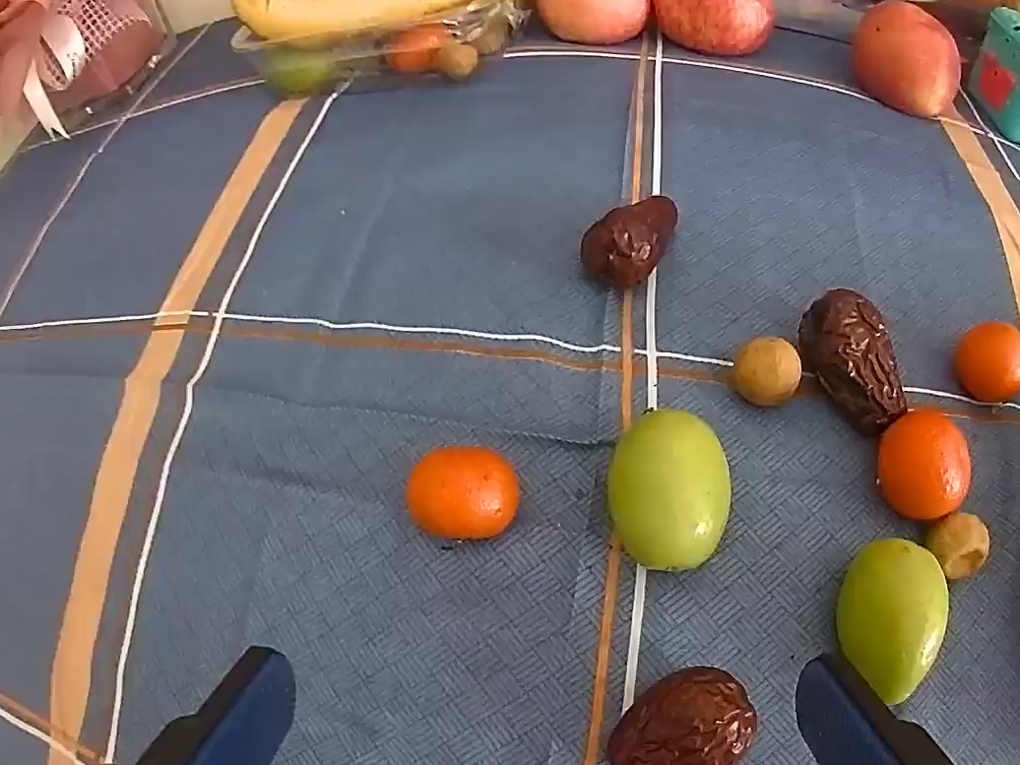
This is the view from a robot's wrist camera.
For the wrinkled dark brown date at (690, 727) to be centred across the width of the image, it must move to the left.
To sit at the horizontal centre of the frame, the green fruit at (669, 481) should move left.
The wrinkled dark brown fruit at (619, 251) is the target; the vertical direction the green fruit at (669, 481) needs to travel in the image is up.
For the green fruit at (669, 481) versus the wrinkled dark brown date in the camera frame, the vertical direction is up.
